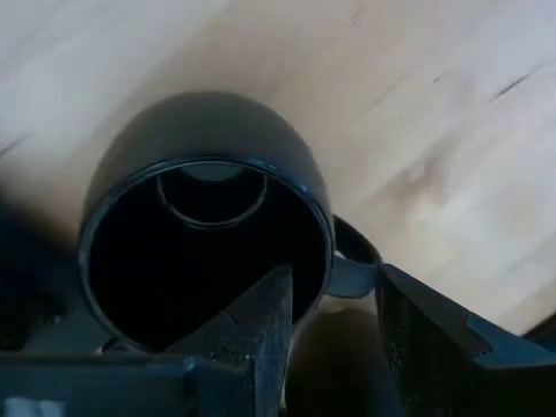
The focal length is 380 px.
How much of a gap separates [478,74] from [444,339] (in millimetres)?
210

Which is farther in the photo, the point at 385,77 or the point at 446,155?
the point at 446,155

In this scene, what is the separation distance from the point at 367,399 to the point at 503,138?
0.617ft

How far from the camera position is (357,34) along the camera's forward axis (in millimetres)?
200

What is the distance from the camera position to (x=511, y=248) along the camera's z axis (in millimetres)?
289

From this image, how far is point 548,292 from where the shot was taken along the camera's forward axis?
32.1cm

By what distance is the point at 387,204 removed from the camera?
25.1 centimetres

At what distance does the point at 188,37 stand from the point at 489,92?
18.1 cm

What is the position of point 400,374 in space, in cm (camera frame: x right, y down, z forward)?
(2.8, 3.8, 8.4)

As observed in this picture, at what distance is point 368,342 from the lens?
9.66 inches

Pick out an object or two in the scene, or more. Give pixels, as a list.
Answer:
- black mug (202,232)

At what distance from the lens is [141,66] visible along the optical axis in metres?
0.190

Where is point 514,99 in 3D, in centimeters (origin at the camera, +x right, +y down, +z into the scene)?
(15.2, -7.0, 23.2)

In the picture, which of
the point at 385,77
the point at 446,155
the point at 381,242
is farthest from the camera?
the point at 381,242

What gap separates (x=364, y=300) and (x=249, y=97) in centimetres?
17.1

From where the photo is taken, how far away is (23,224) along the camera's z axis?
0.659 feet

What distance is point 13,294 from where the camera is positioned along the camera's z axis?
0.202 metres

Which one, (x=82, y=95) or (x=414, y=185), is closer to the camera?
(x=82, y=95)
